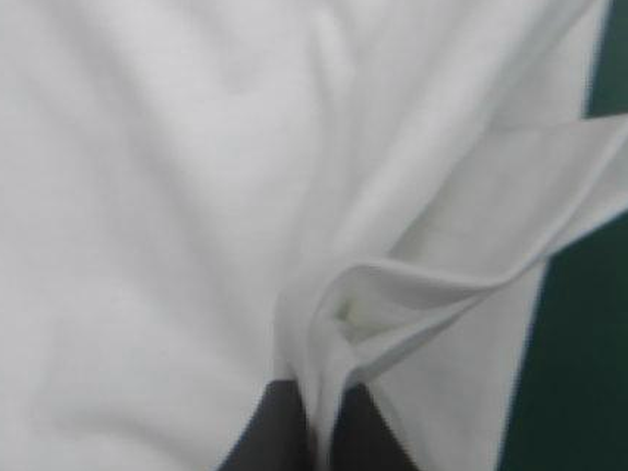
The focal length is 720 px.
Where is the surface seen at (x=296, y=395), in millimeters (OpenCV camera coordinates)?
(-3, 25, 111)

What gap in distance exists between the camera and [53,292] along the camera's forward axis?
217 mm

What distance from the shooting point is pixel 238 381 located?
20.5 centimetres

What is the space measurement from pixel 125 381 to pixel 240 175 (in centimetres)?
7.3

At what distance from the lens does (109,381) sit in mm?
214

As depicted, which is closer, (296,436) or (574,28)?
(296,436)

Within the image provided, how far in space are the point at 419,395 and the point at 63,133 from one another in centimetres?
12.1

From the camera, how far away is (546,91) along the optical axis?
16.5 cm

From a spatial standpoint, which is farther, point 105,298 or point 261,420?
point 105,298

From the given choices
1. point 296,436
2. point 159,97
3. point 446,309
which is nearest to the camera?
point 296,436

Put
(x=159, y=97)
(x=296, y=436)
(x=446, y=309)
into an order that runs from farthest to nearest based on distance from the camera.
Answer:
(x=159, y=97)
(x=446, y=309)
(x=296, y=436)

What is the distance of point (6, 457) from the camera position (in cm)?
23.0

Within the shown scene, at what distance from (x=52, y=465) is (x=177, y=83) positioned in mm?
126

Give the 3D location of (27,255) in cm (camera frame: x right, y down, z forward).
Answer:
(-8.6, 0.6, 21.8)

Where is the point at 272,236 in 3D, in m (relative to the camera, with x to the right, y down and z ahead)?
(-0.011, 0.000, 0.190)

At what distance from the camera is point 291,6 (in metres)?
0.179

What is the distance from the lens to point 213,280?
199mm

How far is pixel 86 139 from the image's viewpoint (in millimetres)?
203

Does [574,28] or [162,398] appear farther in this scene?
[162,398]

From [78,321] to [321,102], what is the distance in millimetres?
99

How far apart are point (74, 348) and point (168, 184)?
6.2 cm

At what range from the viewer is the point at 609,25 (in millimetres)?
163

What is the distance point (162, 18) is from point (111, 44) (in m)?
0.016
